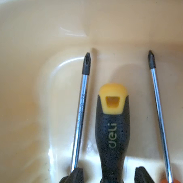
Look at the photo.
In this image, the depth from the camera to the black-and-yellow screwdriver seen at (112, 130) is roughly 8 centimetres.
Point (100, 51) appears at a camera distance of 10 centimetres.
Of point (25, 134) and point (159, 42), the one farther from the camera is point (25, 134).
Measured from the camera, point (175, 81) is 10 centimetres away.
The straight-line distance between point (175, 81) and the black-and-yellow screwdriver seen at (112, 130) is 6 centimetres.
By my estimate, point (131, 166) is 11 centimetres from the camera.
